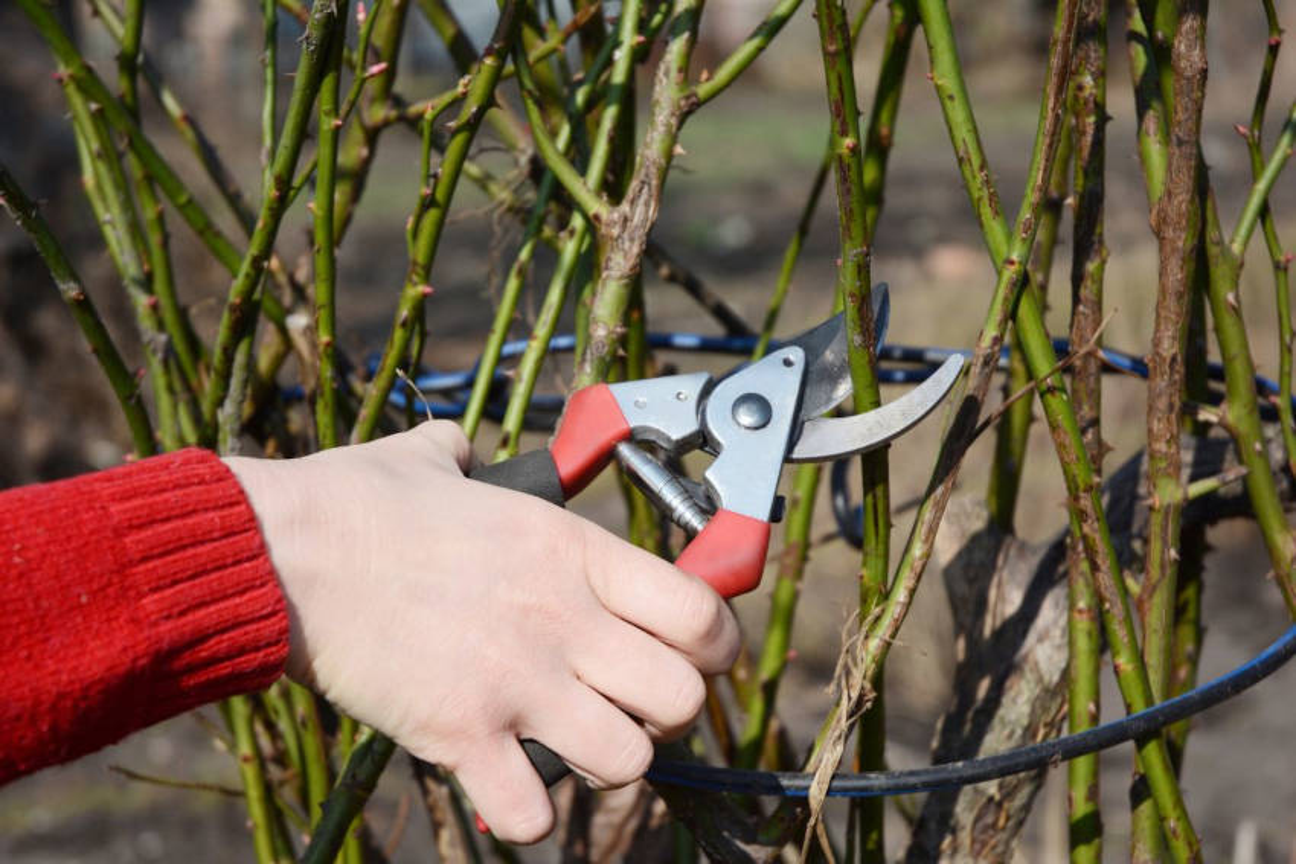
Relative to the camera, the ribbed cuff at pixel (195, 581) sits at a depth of 0.449 m.
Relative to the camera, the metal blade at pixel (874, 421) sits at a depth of 0.518 m.
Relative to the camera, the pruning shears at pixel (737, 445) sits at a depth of 0.529 m.
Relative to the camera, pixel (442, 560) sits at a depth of 0.461 m.
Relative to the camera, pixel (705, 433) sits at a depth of 0.534 m.
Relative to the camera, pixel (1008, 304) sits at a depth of 0.518 m.
